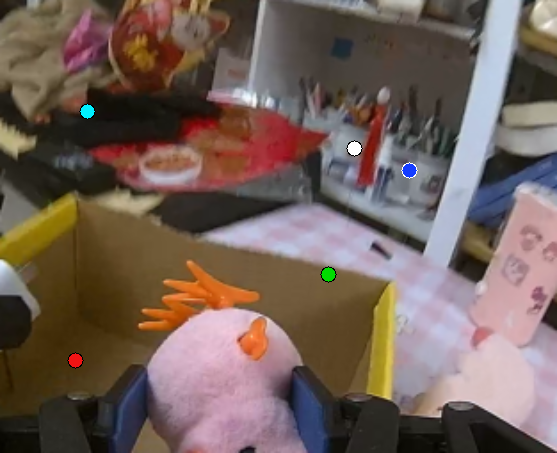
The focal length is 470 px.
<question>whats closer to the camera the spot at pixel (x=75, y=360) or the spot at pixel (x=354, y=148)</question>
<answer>The spot at pixel (x=75, y=360)</answer>
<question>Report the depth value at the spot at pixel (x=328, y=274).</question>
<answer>About 30.1 centimeters</answer>
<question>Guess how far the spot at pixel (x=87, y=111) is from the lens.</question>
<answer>About 69.4 centimeters</answer>
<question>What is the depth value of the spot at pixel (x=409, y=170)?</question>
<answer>About 76.7 centimeters</answer>
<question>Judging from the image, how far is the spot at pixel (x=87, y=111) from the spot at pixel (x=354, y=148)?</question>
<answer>About 45.8 centimeters</answer>
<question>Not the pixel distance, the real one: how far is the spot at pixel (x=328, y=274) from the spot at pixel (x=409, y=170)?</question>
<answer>About 51.9 centimeters</answer>
